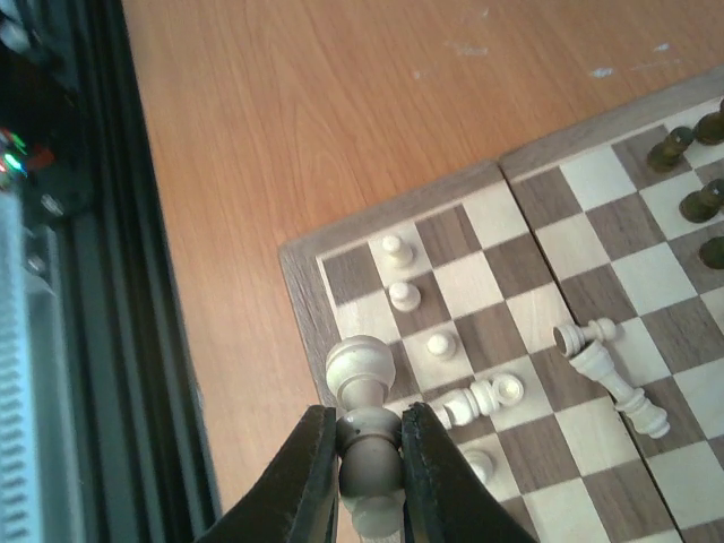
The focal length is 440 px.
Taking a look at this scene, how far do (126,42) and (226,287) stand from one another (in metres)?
0.265

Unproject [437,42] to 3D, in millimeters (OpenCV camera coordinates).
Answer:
(54, -165, 318)

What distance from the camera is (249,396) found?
11.21 inches

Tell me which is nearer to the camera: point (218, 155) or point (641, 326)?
point (641, 326)

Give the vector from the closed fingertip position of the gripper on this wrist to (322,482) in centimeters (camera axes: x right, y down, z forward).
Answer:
(-0.7, 0.0, -2.6)

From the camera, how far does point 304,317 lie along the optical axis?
0.866 feet

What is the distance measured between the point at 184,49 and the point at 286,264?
0.234 metres

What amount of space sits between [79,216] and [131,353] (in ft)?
0.419

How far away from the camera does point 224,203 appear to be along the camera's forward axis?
1.069 feet

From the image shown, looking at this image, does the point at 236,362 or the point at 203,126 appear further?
the point at 203,126

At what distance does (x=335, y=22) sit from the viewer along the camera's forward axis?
0.344 meters

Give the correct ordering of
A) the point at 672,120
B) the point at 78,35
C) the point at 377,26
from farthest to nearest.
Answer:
1. the point at 78,35
2. the point at 377,26
3. the point at 672,120

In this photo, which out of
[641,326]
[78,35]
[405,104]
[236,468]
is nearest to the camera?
[641,326]

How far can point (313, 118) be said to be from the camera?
12.84 inches

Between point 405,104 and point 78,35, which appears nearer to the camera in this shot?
point 405,104

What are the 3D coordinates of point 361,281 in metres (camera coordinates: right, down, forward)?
(-0.001, 0.006, 0.260)

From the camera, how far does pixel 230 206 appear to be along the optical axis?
12.76 inches

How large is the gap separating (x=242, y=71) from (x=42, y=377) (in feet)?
0.915

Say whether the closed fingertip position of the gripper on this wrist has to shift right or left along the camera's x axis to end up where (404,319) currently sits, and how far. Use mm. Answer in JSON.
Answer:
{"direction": "right", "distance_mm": 22}

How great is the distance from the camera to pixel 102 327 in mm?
326

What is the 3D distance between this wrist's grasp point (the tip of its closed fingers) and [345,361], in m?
0.018

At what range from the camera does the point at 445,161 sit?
0.963 ft

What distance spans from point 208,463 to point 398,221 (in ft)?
0.645

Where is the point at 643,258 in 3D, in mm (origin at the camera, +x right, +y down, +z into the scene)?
(145, -6, 227)

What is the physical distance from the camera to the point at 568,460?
213 millimetres

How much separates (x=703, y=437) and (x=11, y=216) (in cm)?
49.9

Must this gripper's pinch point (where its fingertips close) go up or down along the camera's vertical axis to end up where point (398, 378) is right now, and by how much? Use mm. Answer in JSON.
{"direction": "down", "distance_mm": 25}
